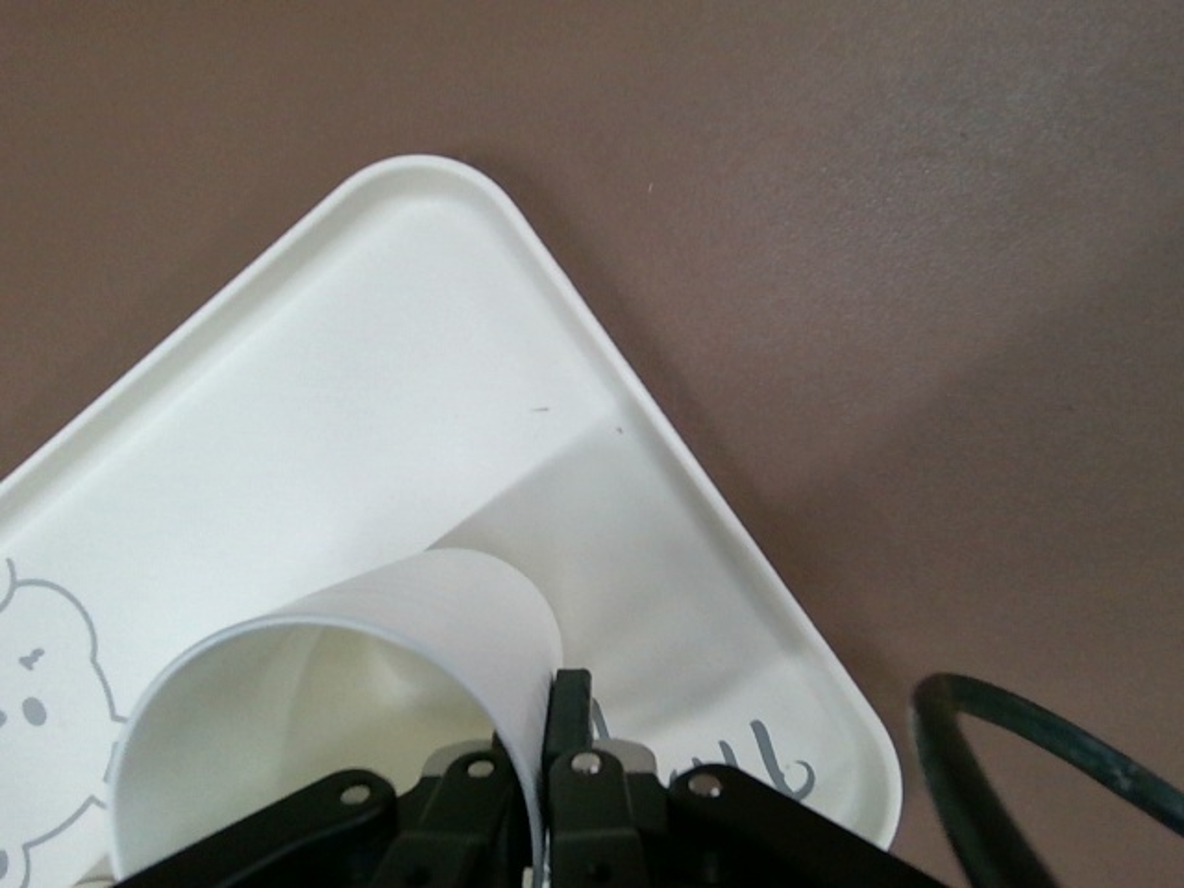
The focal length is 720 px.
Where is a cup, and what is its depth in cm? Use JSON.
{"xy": [319, 657], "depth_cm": 17.4}
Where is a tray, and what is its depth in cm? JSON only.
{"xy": [400, 387], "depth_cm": 19.9}
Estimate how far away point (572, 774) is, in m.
0.116
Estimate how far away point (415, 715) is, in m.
0.190
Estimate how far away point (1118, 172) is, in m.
0.168
